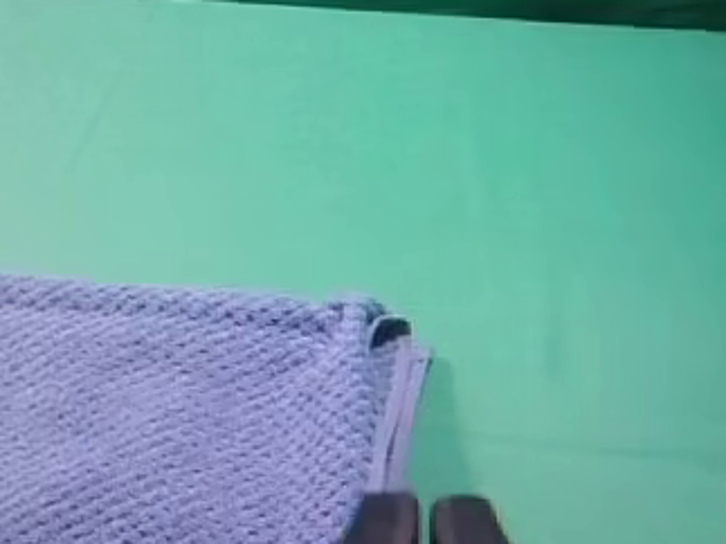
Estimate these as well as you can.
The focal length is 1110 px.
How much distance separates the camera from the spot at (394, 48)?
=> 77.0 cm, roughly.
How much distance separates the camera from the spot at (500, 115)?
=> 71.0 cm, roughly.
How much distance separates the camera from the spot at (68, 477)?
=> 50.9 cm, roughly.
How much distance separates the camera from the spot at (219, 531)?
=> 48.5 cm, roughly.
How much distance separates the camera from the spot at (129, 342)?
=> 56.1 cm, roughly.
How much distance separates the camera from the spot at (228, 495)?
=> 49.9 cm, roughly.
